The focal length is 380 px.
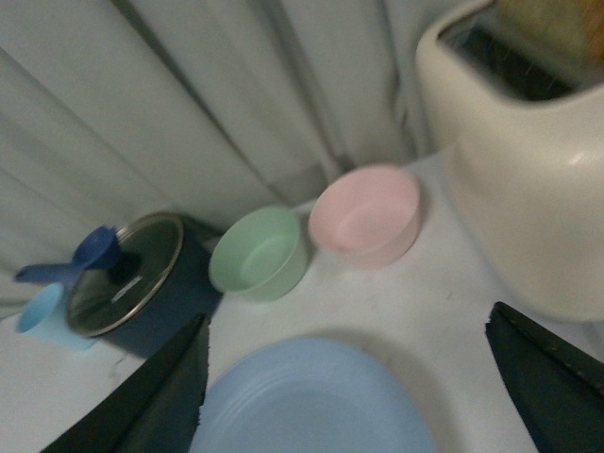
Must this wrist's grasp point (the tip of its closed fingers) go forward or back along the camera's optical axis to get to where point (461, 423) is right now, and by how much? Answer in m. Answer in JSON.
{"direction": "forward", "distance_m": 0.149}

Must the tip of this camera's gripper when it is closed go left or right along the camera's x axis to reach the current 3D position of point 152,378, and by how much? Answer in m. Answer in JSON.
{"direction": "left", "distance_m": 0.038}

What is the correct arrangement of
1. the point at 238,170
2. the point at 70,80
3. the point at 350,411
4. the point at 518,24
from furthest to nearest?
the point at 238,170 → the point at 70,80 → the point at 350,411 → the point at 518,24

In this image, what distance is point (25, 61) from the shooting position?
1.060ft

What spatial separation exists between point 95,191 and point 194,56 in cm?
22.6

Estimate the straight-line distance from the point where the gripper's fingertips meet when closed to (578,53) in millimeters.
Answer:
207

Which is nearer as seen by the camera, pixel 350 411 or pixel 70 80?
pixel 350 411

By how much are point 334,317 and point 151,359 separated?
28.0 cm

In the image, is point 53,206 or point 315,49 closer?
point 315,49

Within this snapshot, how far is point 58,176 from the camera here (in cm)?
43.8

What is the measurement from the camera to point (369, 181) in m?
0.407

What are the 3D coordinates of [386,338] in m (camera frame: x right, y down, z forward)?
(0.070, 0.090, 0.315)

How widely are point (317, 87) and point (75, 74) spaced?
22.2 centimetres

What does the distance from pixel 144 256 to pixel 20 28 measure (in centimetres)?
22.4

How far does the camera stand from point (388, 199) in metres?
0.391

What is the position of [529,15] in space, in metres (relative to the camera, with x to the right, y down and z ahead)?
(0.142, -0.134, 0.232)

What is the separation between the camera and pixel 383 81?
0.369 metres

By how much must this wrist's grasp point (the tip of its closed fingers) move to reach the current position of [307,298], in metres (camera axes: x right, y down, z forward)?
(-0.003, 0.045, 0.275)

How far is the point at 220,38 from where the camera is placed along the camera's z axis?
0.331 metres

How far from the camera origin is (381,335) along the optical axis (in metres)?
0.318

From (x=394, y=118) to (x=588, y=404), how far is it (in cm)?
37.3

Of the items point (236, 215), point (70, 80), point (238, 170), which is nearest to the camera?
point (70, 80)

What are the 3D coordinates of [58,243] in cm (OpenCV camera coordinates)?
(-34.6, 1.8, 53.0)

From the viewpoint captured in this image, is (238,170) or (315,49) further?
(238,170)

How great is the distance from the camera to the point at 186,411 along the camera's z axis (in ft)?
0.277

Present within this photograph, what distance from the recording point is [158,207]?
48.3 cm

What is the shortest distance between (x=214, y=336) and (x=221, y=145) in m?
0.209
